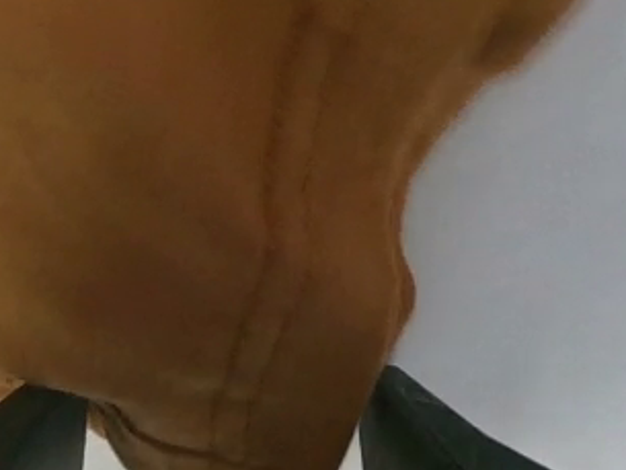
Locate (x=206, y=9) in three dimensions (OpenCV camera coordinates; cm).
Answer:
(-1.3, -2.6, 10.4)

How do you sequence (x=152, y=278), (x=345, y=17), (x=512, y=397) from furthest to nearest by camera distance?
1. (x=512, y=397)
2. (x=152, y=278)
3. (x=345, y=17)

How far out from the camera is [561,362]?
0.493 ft

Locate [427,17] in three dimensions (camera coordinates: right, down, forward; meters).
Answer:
(0.013, -0.025, 0.104)

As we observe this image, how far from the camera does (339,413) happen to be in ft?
0.461

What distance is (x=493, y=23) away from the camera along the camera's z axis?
10.6cm

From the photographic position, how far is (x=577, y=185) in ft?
0.409

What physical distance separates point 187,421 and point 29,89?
0.057 m

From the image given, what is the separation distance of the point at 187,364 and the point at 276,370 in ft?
0.043

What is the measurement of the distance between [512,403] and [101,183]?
0.083m

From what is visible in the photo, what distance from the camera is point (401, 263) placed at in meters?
0.130

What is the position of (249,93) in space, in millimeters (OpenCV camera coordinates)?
(-8, -17, 111)

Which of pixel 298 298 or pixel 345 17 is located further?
pixel 298 298

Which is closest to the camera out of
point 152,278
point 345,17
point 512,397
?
point 345,17

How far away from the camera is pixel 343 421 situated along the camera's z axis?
14.1 centimetres

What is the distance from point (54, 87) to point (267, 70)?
2.7cm

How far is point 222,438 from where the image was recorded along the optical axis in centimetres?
13.9

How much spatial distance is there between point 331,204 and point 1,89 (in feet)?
0.148

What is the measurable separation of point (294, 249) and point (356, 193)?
1.2 cm

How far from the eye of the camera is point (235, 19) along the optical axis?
0.345 feet

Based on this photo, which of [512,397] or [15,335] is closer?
[15,335]

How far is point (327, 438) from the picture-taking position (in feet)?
0.467
